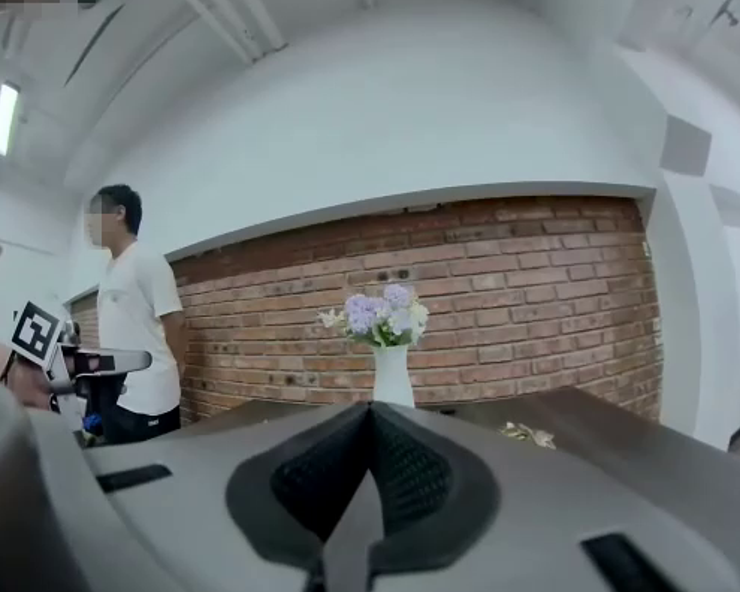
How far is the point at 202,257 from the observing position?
38.95 inches

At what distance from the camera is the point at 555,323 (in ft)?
2.032

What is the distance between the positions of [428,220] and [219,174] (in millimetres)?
955

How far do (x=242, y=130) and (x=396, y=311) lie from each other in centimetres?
114.4

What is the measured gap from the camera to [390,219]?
2.587ft

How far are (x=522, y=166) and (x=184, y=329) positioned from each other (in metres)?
1.405

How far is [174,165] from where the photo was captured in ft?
3.182

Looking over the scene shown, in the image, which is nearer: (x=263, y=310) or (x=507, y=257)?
(x=507, y=257)

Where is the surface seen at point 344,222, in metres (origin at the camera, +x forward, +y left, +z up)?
(0.828, 0.096, 0.281)

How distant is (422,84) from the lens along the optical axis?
681 mm

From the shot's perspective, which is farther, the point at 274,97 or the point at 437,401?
the point at 274,97

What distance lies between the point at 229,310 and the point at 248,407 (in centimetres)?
43.0

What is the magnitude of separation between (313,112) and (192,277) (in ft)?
3.224

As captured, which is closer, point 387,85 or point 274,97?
point 387,85

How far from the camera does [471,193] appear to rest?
0.646 m

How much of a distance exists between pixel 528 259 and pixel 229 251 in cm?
122.5

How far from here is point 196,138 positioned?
94.5 cm

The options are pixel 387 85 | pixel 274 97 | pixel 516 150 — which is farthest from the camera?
pixel 274 97

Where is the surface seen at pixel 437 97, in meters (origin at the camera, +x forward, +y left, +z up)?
(0.661, -0.251, 0.739)

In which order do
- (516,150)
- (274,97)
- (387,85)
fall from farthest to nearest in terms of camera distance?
(274,97) > (387,85) > (516,150)

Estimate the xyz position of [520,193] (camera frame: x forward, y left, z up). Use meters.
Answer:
(0.627, -0.499, 0.338)

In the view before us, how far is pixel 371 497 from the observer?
0.960 ft

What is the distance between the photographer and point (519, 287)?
0.663 metres
